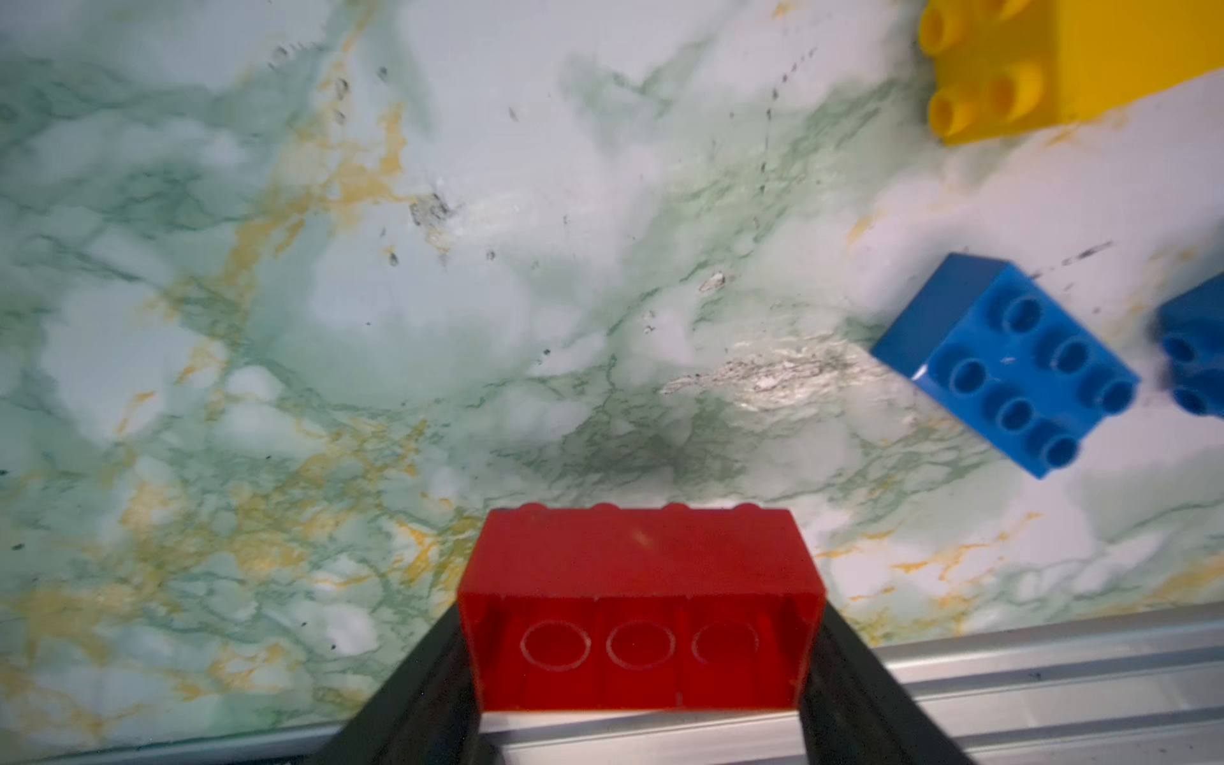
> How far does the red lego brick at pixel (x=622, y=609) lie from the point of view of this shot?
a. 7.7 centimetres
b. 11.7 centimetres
a.
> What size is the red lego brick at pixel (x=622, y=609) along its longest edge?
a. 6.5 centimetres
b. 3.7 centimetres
a.
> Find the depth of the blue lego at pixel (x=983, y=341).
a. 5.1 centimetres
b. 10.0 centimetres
b.
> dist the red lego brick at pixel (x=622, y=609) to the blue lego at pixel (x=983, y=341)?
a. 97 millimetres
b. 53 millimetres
a.
